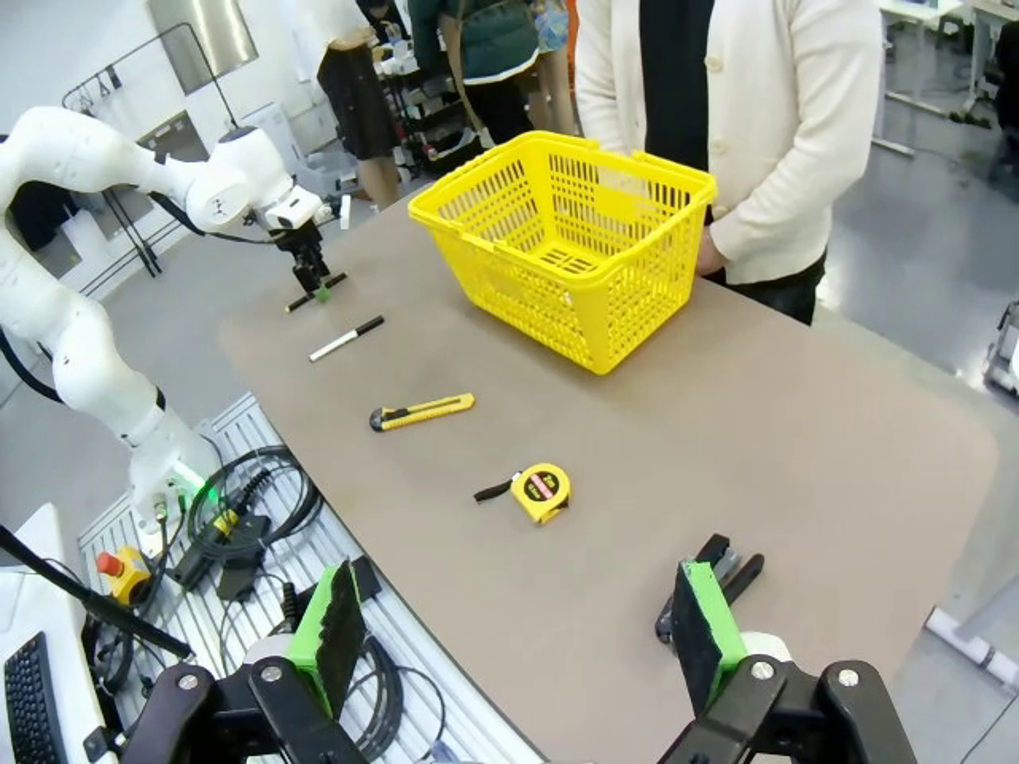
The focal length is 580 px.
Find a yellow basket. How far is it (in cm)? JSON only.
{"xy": [567, 237], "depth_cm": 91.1}
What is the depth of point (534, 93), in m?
2.367
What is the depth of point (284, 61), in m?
3.461
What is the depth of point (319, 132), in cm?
394.7
